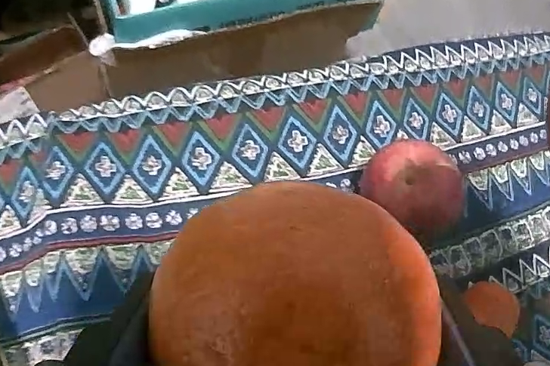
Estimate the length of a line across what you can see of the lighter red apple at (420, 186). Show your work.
Physical span ≈ 7.4 cm
Edges: (376, 151), (461, 220)
Apparent span = √((461 − 376)² + (220 − 151)²) = 109 px
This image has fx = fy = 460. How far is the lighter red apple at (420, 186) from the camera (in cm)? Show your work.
Depth = focal length × physical span ÷ apparent span = 460 × 7.4 ÷ 109 = 31.2 cm
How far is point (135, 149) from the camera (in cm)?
32.1
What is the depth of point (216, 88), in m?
0.352
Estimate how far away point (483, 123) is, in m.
0.397
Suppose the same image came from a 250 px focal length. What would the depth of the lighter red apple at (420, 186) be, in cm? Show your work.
Depth = focal length × physical span ÷ apparent span = 250 × 7.4 ÷ 109 = 17.0 cm
